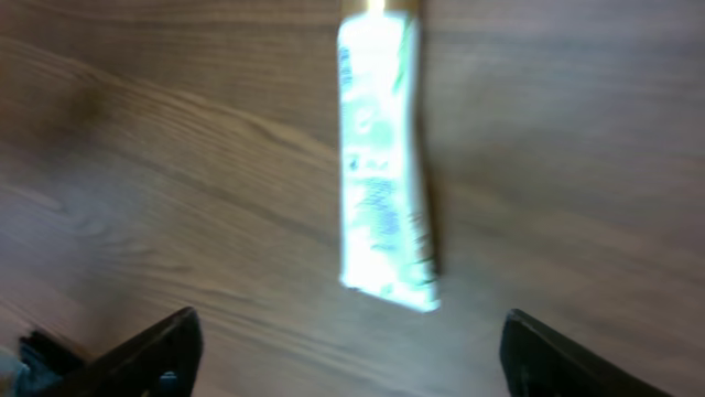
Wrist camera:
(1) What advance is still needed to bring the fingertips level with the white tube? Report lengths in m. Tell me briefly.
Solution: The approach depth from the fingertips to the white tube is about 0.133 m.
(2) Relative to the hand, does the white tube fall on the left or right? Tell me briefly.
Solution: In the photo, the white tube is found to the right of the gripper.
